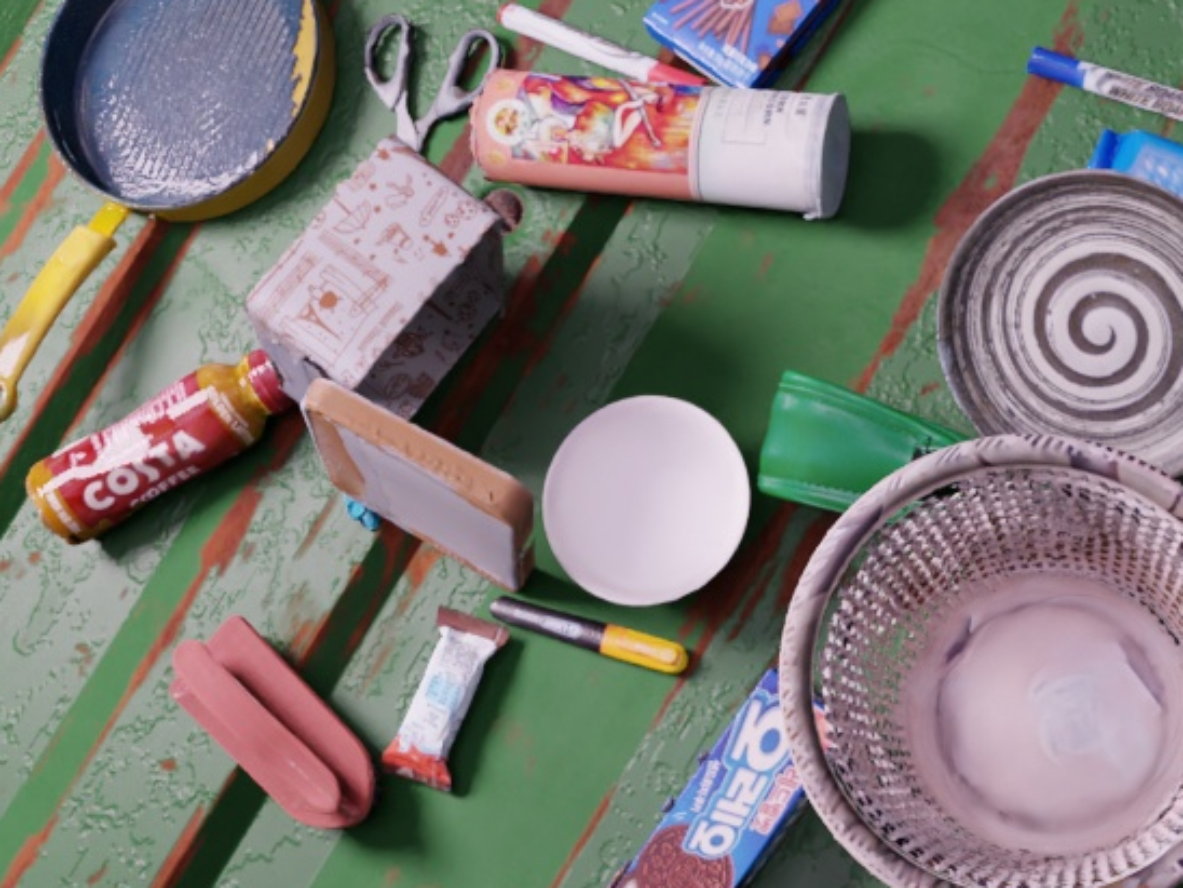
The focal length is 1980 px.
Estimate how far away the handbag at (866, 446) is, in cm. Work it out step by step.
Edge pixels: (779, 379), (960, 439)
True size across the line of sight ~ 10.2 cm
Size in the image = sqrt((960 - 779)**2 + (439 - 379)**2) = 191 px
Depth = focal length * true size / size in the image = 1980 * 10.2 / 191 = 105.7 cm
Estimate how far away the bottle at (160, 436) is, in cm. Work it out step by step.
Edge pixels: (40, 518), (279, 376)
True size across the line of sight ~ 17.1 cm
Size in the image = sqrt((279 - 40)**2 + (518 - 376)**2) = 278 px
Depth = focal length * true size / size in the image = 1980 * 17.1 / 278 = 121.8 cm
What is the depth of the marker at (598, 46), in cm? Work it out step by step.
Edge pixels: (500, 7), (701, 86)
True size across the line of sight ~ 13.2 cm
Size in the image = sqrt((701 - 500)**2 + (86 - 7)**2) = 216 px
Depth = focal length * true size / size in the image = 1980 * 13.2 / 216 = 121.0 cm
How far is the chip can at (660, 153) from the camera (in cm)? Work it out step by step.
Edge pixels: (470, 129), (850, 158)
True size across the line of sight ~ 22.4 cm
Size in the image = sqrt((850 - 470)**2 + (158 - 129)**2) = 381 px
Depth = focal length * true size / size in the image = 1980 * 22.4 / 381 = 116.4 cm
